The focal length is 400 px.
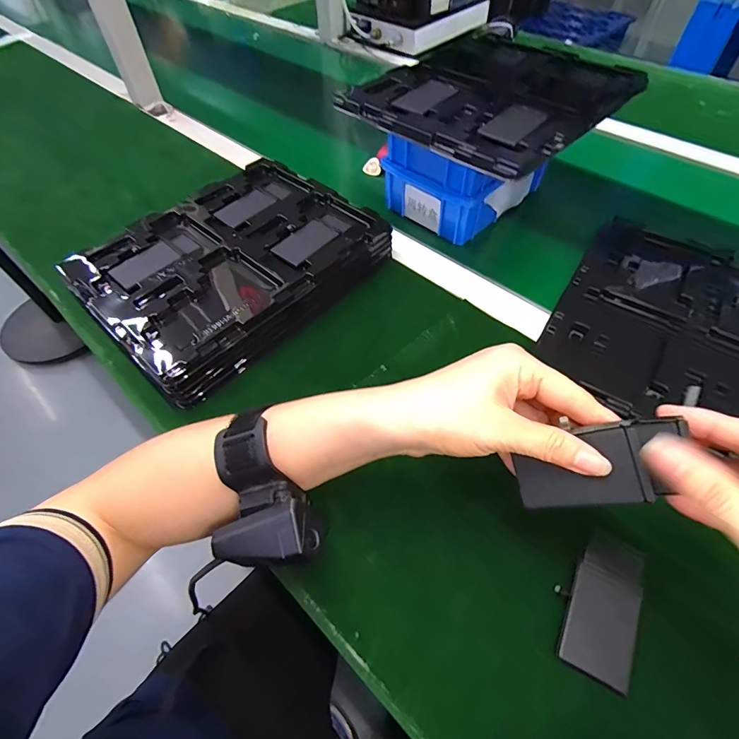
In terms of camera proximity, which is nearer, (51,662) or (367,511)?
(51,662)

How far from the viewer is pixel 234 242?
1.381ft

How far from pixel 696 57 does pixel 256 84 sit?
190.9 centimetres

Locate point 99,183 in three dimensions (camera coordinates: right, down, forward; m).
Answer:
(-0.381, -0.263, 0.571)

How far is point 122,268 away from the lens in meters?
0.40

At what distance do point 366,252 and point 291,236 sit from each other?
79 mm

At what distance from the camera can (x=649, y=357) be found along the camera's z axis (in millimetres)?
359

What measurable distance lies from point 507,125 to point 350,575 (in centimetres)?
40.3

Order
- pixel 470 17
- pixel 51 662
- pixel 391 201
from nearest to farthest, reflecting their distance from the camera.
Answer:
pixel 51 662 → pixel 391 201 → pixel 470 17

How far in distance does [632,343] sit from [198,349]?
384 millimetres

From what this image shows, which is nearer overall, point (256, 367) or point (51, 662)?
point (51, 662)

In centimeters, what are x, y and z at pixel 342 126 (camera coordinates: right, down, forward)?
(-6.6, -58.9, 98.2)

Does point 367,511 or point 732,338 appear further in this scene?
point 732,338

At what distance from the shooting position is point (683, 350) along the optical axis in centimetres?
36.4

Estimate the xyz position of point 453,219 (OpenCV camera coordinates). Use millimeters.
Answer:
(94, -169, 455)

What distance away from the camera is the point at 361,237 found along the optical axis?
0.42 m

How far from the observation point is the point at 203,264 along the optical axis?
402 mm

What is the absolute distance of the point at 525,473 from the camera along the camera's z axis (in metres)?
0.24

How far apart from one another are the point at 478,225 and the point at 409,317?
17.9cm

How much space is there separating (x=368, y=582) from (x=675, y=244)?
0.49 meters

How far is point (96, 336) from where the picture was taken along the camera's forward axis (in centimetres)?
39.7

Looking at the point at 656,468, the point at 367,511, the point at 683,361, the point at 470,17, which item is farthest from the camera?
the point at 470,17

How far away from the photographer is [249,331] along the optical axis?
35.6cm
